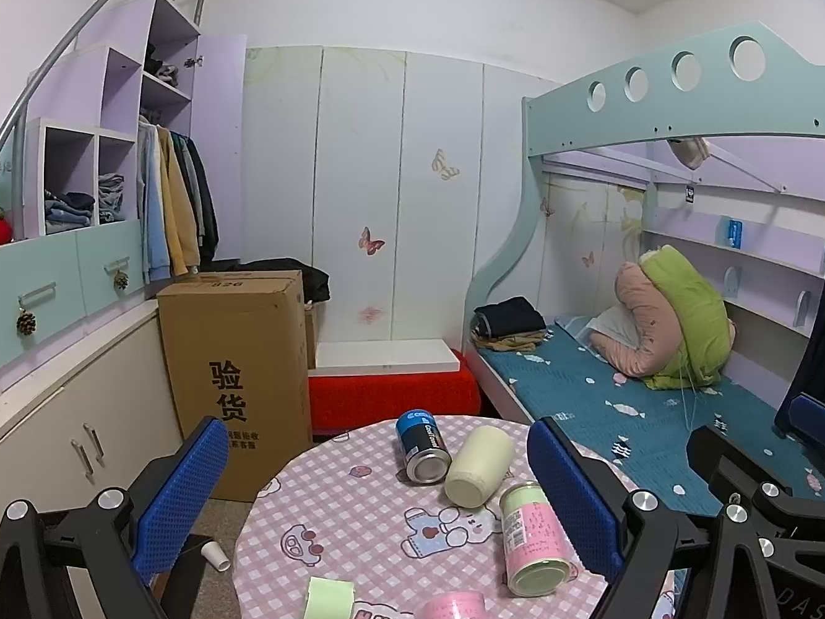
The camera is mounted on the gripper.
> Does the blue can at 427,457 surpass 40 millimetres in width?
yes
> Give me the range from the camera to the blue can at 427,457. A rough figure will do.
48 centimetres
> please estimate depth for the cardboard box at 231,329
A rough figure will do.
107 centimetres
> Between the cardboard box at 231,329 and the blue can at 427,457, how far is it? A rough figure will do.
79 centimetres
